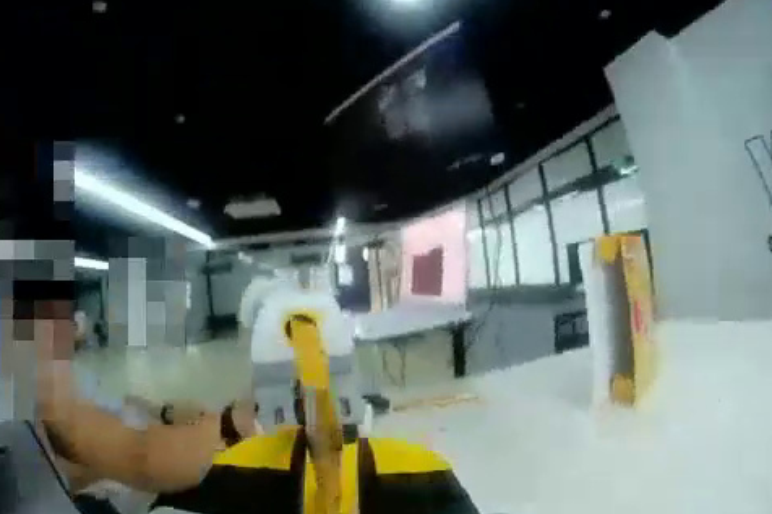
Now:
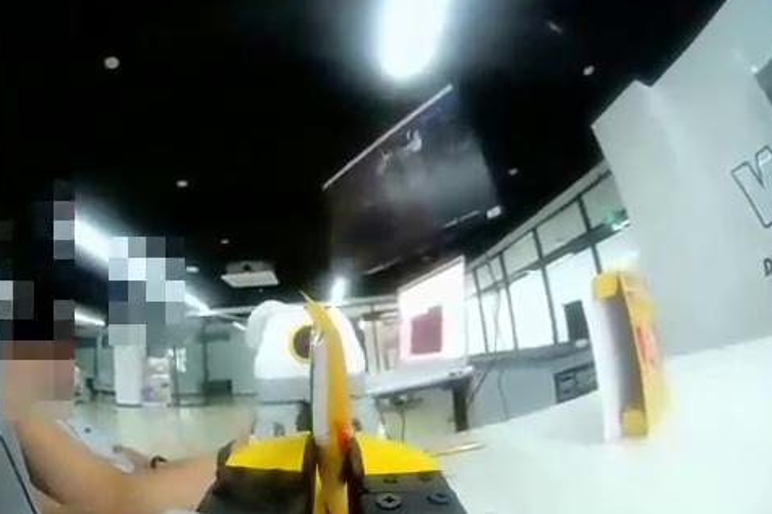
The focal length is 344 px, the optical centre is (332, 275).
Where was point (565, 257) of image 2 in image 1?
[570, 194]
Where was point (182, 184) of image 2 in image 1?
[180, 118]
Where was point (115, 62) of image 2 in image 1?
[104, 6]
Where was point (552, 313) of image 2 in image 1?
[554, 252]
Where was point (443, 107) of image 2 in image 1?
[450, 46]
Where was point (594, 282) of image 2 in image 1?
[594, 245]
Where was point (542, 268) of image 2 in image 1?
[547, 204]
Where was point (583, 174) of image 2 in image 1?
[592, 114]
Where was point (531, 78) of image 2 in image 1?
[541, 17]
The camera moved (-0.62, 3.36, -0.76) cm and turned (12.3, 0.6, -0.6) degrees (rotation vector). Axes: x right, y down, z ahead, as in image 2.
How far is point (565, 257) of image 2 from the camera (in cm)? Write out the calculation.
Match in image 1: (570, 194)
Lens distortion: too large to triangulate
Depth: about 364.0 cm
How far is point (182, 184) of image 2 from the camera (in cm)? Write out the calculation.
Match in image 1: (180, 118)
Lens distortion: too large to triangulate
Depth: about 289.1 cm
